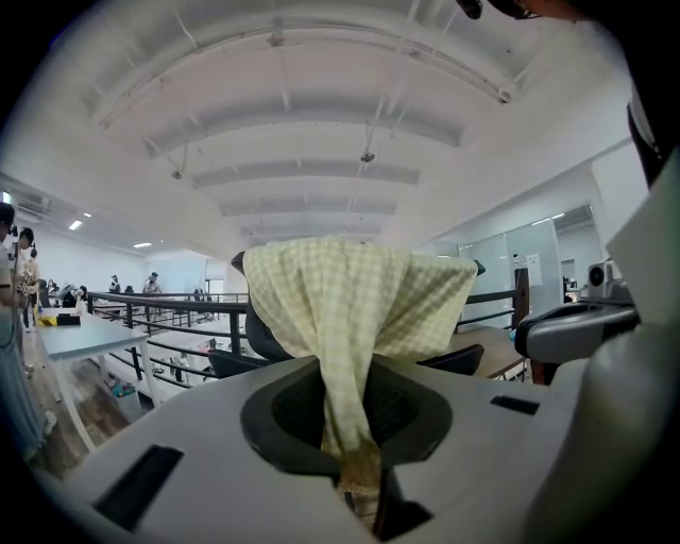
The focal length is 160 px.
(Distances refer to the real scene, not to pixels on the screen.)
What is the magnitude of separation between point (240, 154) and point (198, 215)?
78.35 inches

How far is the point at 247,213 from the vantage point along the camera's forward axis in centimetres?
418.0

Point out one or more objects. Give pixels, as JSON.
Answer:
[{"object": "cloth", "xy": [340, 318]}]

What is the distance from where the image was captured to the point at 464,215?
2.322m

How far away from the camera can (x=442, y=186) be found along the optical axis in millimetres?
2747

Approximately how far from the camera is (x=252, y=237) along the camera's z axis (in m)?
5.351

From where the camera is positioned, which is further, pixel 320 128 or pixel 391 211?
pixel 391 211

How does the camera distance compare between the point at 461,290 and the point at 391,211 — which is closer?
the point at 461,290

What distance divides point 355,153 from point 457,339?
322.7 centimetres

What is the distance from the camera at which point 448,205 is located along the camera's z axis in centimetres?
267.3

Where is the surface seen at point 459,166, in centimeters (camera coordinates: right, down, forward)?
(216.8, -194.8, 220.8)

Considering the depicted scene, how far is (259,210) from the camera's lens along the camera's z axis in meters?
4.181

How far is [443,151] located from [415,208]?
1.610 m

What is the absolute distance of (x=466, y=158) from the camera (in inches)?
78.83

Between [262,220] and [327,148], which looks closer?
[327,148]

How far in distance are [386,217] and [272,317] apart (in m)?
5.258

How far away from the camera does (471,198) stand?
2.126 m

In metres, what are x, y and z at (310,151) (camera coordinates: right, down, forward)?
(-0.545, -2.224, 2.498)
